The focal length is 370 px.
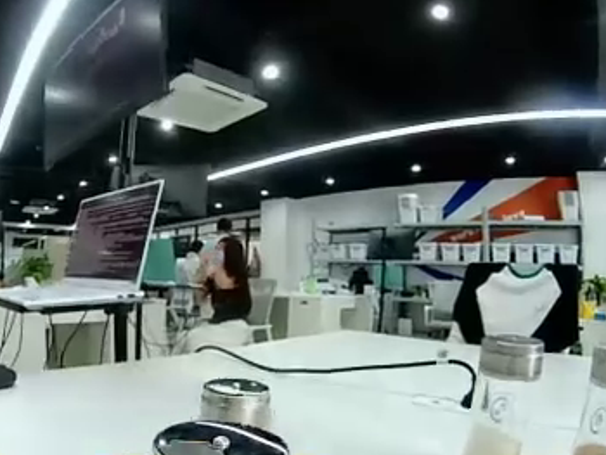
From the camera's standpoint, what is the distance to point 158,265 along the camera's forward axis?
1.834m

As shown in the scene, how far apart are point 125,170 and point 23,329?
132.2 cm

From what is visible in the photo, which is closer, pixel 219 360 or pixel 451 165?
pixel 219 360

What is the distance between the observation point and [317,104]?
3959 mm

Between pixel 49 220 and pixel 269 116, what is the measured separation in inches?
156.43

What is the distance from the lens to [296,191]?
6.031m

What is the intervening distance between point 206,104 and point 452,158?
3680mm

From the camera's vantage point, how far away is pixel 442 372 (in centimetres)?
60.9

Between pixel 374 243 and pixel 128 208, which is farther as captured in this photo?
pixel 374 243

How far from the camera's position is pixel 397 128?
381.6cm

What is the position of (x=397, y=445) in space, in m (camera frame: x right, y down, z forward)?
(0.104, 0.204, 0.306)

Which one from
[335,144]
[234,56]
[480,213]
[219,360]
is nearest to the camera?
[219,360]

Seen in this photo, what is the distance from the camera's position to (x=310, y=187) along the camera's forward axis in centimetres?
597.2

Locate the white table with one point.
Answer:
(393, 402)

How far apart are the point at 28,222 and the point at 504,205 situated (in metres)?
7.391

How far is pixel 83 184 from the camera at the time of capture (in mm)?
4894

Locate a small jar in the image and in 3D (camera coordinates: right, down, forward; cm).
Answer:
(236, 402), at (-3.6, 10.0, 19.1)

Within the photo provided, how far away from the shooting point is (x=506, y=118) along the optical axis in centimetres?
314.7

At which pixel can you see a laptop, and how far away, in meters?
(108, 237), 0.734 meters

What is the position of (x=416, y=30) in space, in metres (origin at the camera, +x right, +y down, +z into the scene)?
(1.024, -1.662, 2.646)
